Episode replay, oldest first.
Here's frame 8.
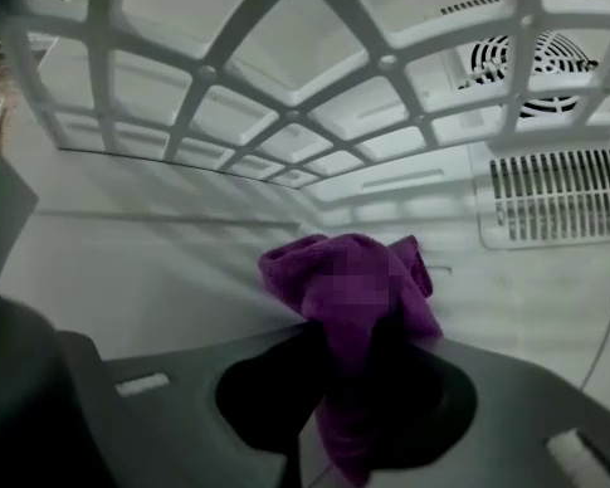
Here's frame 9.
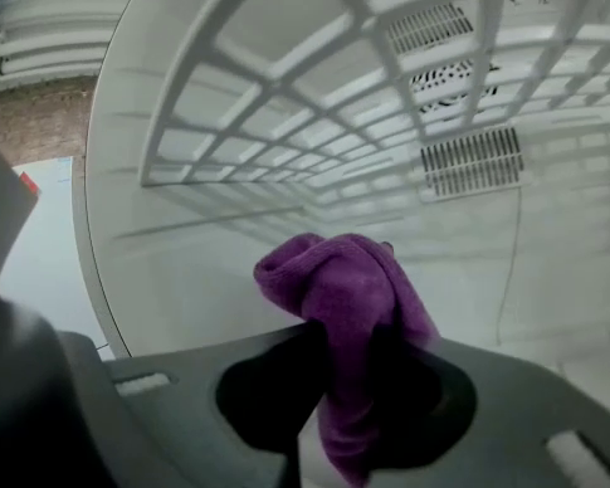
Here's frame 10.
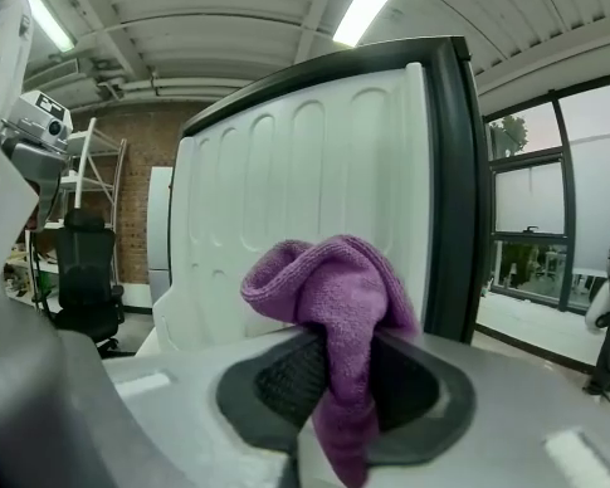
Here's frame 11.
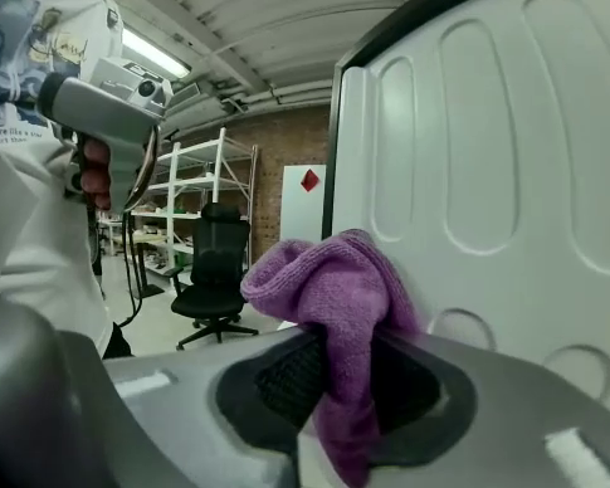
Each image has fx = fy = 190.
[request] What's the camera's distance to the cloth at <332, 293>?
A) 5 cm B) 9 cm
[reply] B
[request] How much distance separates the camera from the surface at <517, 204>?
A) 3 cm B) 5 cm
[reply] B
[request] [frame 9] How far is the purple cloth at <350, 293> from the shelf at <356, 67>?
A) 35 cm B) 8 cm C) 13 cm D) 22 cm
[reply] D
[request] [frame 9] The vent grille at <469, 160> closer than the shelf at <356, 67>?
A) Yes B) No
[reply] A
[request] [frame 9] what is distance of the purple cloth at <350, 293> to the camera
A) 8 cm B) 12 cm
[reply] A
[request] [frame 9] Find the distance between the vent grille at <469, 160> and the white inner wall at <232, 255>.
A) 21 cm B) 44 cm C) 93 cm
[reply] A
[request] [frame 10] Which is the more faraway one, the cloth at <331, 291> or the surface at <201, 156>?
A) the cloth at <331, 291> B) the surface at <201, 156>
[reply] B
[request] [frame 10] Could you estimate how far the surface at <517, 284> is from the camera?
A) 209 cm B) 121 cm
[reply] B
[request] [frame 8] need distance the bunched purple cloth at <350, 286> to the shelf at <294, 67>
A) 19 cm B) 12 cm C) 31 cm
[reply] A
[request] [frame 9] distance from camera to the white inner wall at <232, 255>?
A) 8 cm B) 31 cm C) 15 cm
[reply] C
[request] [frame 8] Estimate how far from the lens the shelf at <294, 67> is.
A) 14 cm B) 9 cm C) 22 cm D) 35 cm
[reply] A
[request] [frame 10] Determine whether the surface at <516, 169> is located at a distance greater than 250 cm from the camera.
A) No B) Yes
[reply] A
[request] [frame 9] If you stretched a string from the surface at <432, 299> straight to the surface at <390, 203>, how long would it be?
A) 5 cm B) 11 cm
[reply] B
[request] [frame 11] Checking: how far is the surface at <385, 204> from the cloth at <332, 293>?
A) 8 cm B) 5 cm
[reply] A
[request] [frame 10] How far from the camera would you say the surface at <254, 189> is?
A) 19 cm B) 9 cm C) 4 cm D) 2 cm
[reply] A
